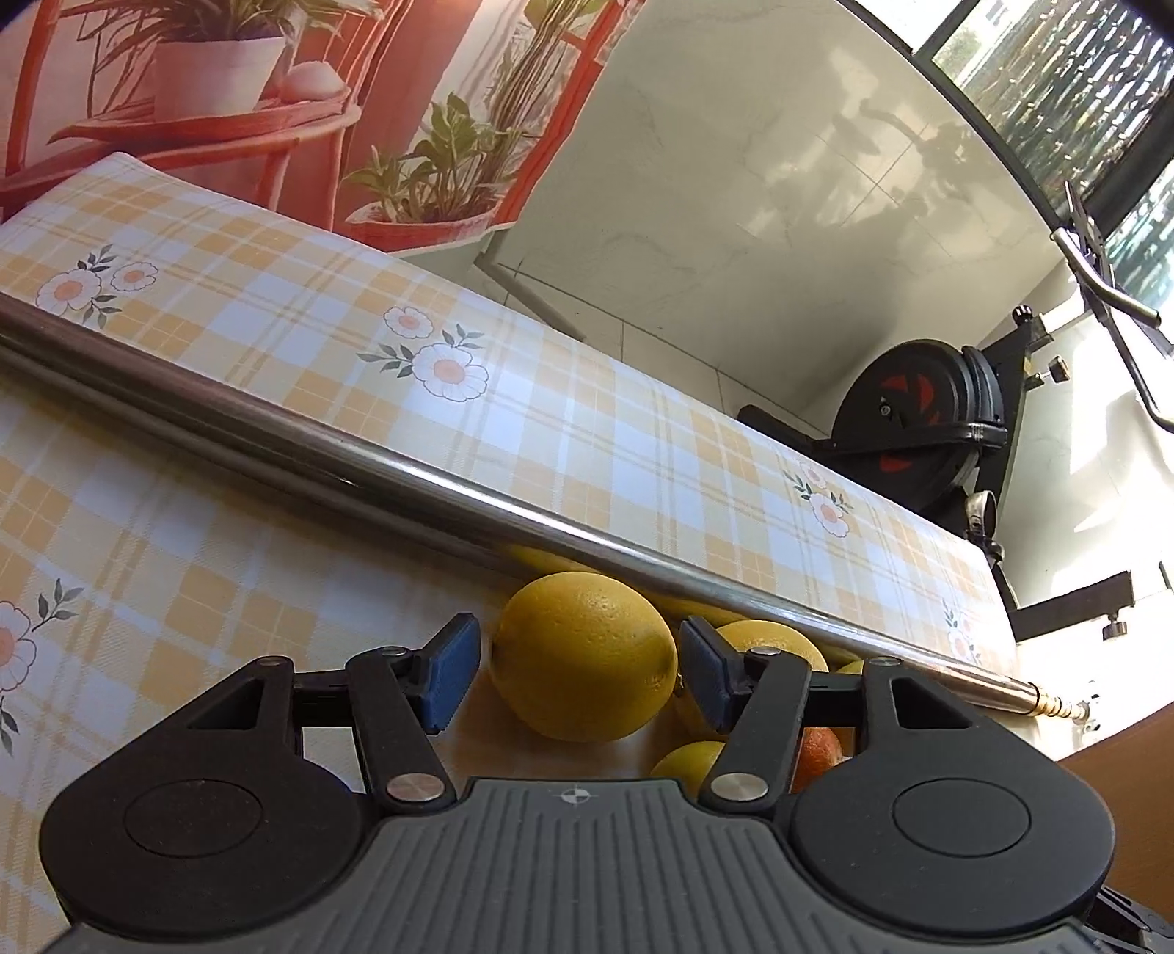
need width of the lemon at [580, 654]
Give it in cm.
5.4
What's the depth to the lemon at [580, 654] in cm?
14.4
